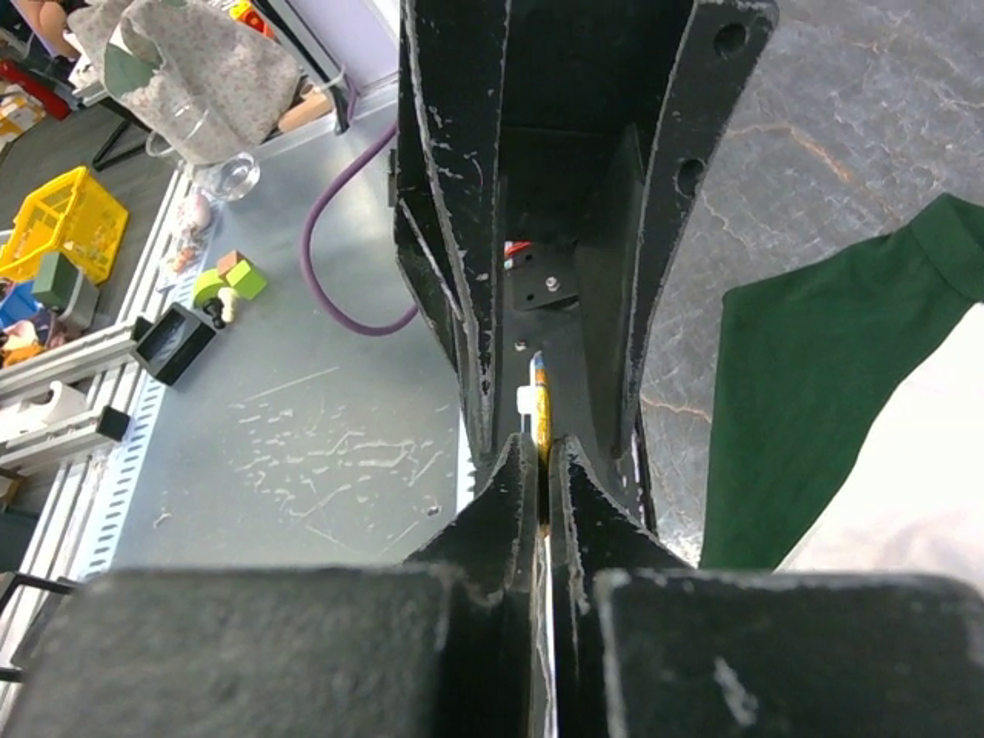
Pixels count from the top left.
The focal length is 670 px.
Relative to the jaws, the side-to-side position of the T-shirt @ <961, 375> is 0.220m right.
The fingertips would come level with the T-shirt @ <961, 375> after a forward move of 0.139m.
